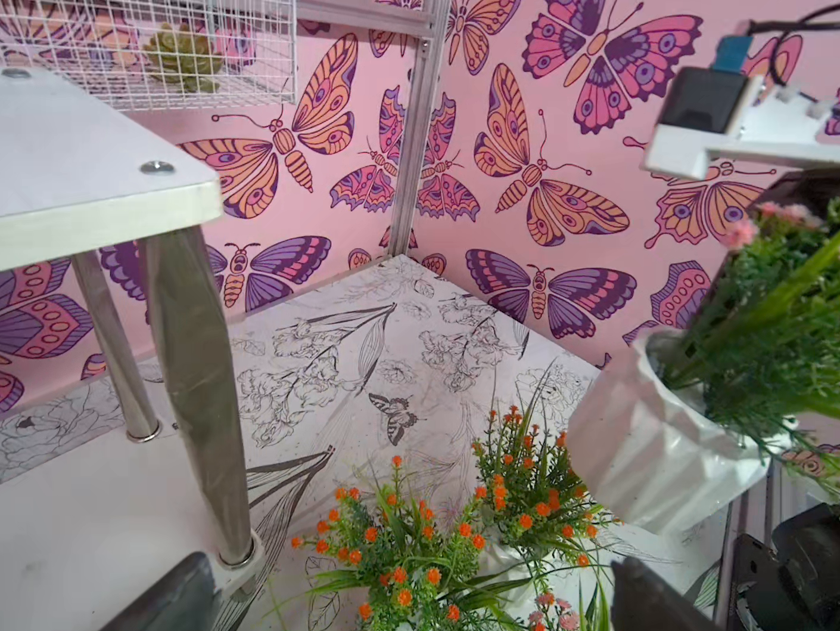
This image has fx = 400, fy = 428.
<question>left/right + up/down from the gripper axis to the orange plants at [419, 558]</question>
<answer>0.003 m right / 0.138 m down</answer>
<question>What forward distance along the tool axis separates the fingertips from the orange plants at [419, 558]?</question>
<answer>0.109 m</answer>
